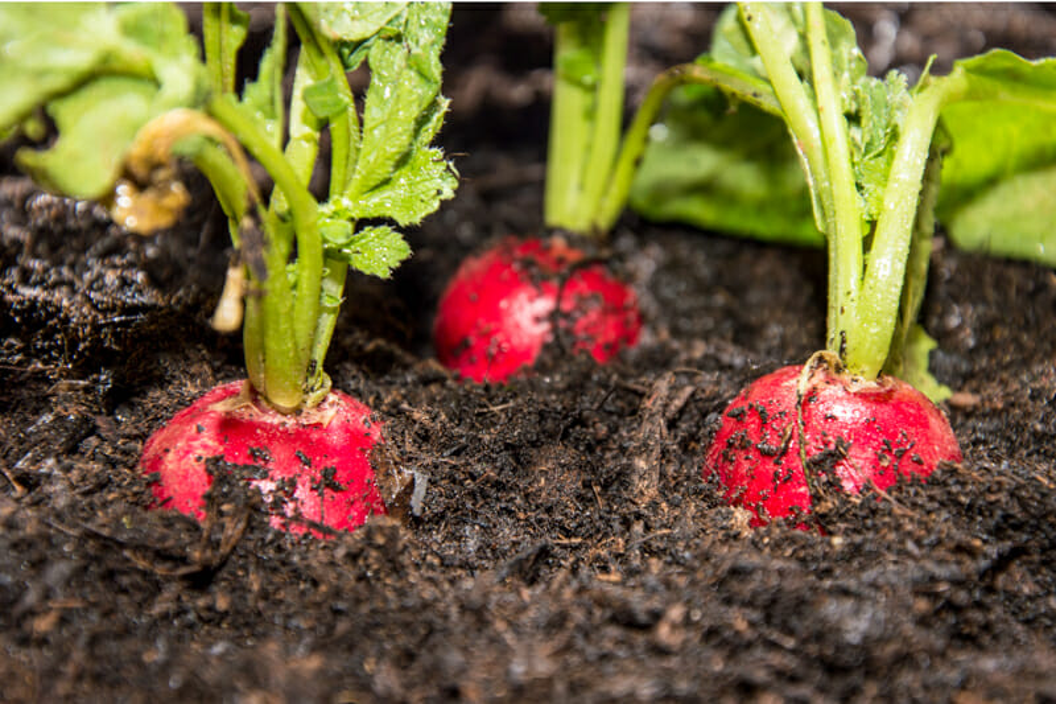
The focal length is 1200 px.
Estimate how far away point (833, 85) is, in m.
0.155
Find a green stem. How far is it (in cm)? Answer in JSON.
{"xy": [277, 283], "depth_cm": 13.7}
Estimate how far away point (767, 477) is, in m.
0.148
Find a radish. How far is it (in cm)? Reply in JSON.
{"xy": [824, 439], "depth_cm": 14.6}
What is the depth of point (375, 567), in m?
0.134
